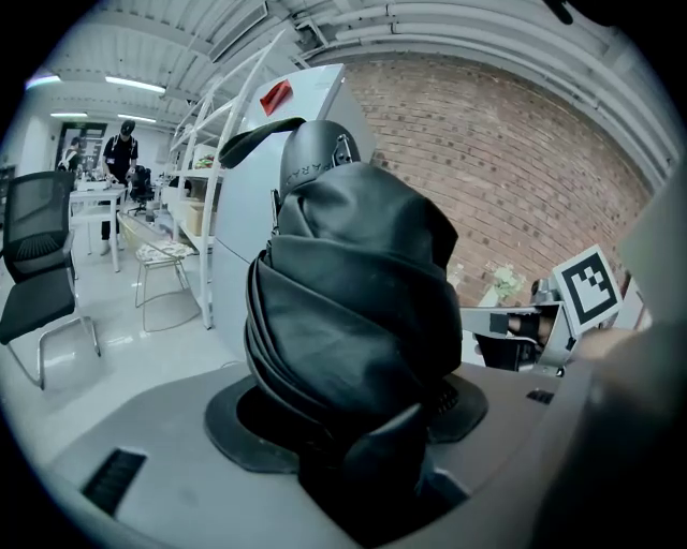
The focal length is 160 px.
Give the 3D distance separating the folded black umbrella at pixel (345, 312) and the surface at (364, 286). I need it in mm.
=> 13 millimetres
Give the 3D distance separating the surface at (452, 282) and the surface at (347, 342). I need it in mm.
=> 807 millimetres
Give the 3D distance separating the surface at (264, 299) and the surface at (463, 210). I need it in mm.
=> 1002 millimetres
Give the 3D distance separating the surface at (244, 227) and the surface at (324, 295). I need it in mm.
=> 680 millimetres
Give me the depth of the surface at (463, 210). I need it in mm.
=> 728 millimetres
